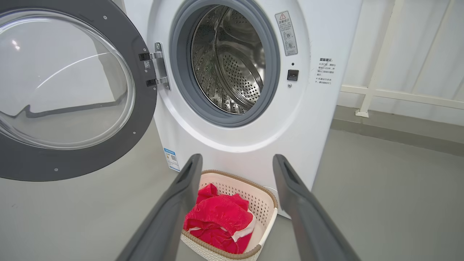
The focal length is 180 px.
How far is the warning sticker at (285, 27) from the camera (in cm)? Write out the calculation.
Real size ≈ 8.4 cm
Edges: (281, 12), (292, 54)
Size in the image = sqrt((292 - 281)^2 + (54 - 12)^2) = 43 px
Distance = focal length * real size / size in the image = 180 * 8.4 / 43 = 35.2 cm
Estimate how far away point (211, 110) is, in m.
0.606
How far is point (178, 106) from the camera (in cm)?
62.4
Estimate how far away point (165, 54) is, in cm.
54.5
